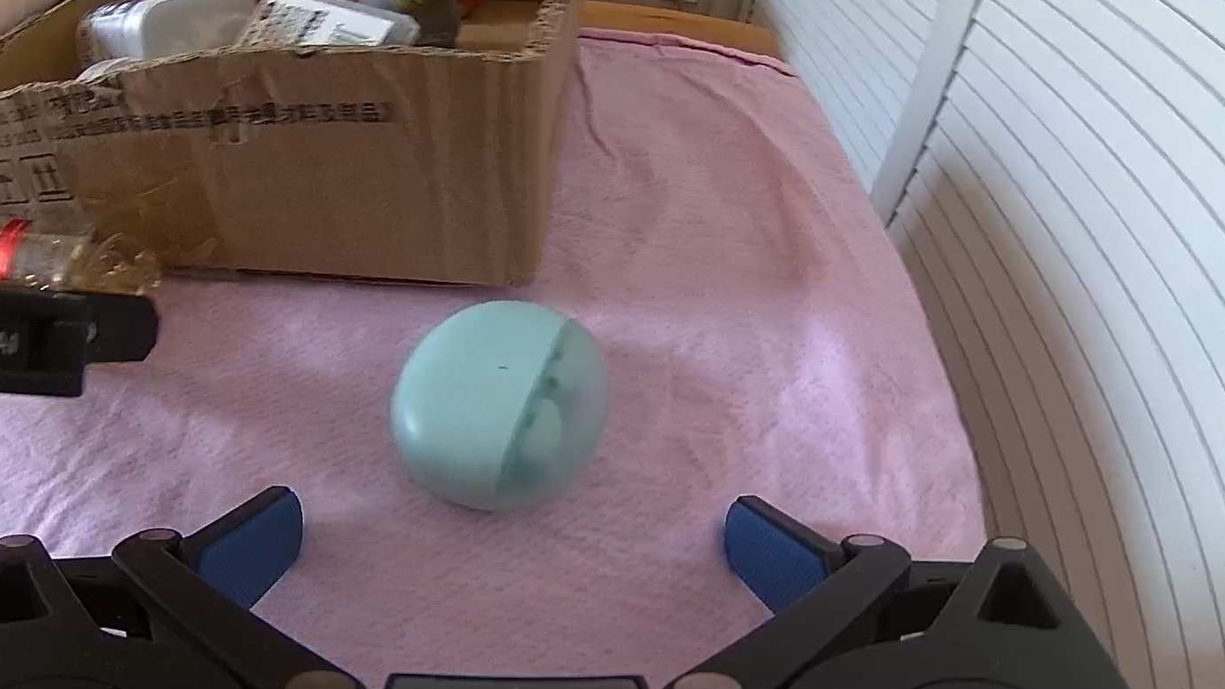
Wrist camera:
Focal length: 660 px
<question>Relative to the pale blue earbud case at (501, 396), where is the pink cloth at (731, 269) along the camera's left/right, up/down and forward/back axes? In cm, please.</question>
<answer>7.4 right, 3.7 up, 5.9 forward</answer>
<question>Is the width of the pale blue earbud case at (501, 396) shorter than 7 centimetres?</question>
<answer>Yes.</answer>
